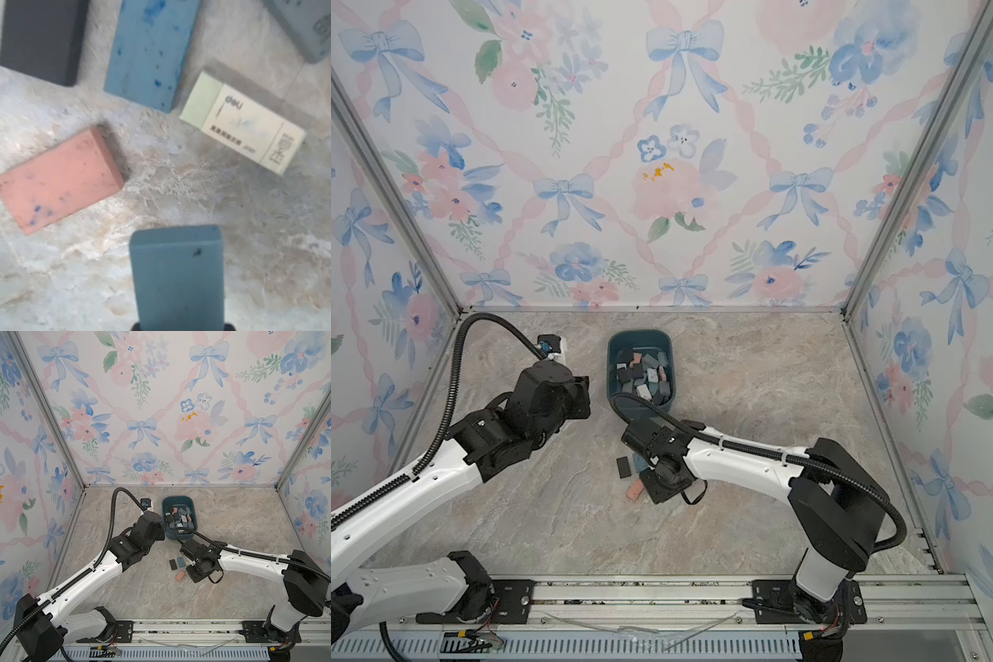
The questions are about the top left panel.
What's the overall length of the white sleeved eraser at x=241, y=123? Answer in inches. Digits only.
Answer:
1.6
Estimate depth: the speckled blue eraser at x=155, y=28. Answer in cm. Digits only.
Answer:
9.8
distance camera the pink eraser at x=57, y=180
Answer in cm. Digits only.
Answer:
11.1
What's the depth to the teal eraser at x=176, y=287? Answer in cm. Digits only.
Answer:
7.9
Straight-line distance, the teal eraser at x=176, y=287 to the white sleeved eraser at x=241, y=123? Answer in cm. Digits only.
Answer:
5.5
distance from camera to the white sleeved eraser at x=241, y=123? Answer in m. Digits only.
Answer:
0.102
